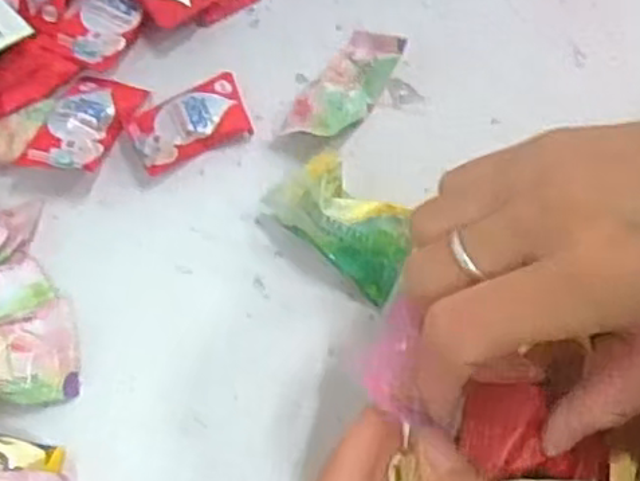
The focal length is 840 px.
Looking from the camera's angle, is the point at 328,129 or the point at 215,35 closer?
the point at 328,129

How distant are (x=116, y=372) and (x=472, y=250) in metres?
0.167

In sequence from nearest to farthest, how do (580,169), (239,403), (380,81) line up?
(580,169) < (239,403) < (380,81)

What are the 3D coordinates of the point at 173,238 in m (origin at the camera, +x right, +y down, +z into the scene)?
(-0.061, -0.001, 0.353)

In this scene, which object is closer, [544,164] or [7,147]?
[544,164]

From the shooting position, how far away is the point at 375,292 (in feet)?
1.073

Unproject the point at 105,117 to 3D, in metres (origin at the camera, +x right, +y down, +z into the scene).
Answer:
(-0.094, -0.054, 0.373)

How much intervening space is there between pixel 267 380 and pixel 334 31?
6.58 inches

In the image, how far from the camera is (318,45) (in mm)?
389

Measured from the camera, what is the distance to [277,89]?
378mm

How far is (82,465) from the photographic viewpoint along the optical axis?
1.060 feet

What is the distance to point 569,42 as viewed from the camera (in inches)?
14.60

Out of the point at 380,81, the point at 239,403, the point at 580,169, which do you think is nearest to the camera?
the point at 580,169

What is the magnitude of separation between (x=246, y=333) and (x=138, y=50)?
0.485 ft

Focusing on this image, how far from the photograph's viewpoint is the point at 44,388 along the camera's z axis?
12.88 inches

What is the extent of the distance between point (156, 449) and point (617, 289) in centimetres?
18.8

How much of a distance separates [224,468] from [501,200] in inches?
5.92

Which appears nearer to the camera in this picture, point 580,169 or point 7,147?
point 580,169

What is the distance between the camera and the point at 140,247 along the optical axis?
0.355 meters

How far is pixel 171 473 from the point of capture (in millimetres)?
317

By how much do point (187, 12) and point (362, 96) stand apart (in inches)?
3.75

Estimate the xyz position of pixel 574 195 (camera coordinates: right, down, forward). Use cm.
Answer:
(7.0, -1.2, 22.7)

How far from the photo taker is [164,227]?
0.356 metres
